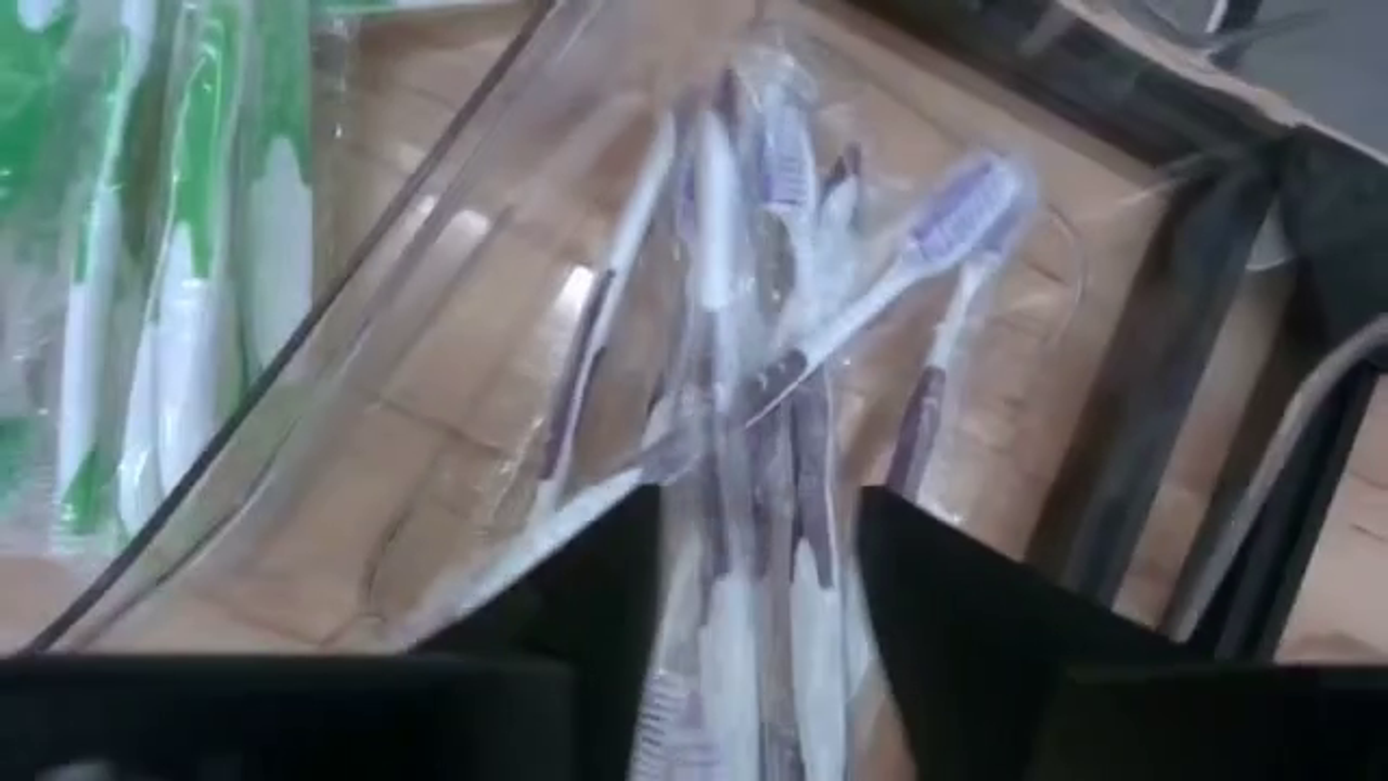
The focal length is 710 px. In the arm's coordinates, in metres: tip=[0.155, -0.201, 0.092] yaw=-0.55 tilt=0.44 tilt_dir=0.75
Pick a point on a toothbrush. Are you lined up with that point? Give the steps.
Toothbrush: at (189, 343)
Going straight down, the gripper lands at: (703, 484)
Error right in the picture ≈ -0.116 m
Error up in the picture ≈ 0.032 m
Picture right, in the arm's axes = (cos(yaw), sin(yaw)) = (cos(-0.55), sin(-0.55)) = (0.853, -0.523)
Picture up, in the arm's axes = (-sin(yaw), cos(yaw)) = (0.523, 0.853)
Move = error right * picture right + error up * picture up = -0.116 * (0.853, -0.523) + 0.032 * (0.523, 0.853) = (-0.082, 0.088) m
Goal = tip + move = (0.155, -0.201) + (-0.082, 0.088) = (0.073, -0.113) m
Length of the move = sqrt((-0.082)^2 + 0.088^2) = 0.120 m
Lined up (within 0.02 m)? 0.120 >= 0.02, so no
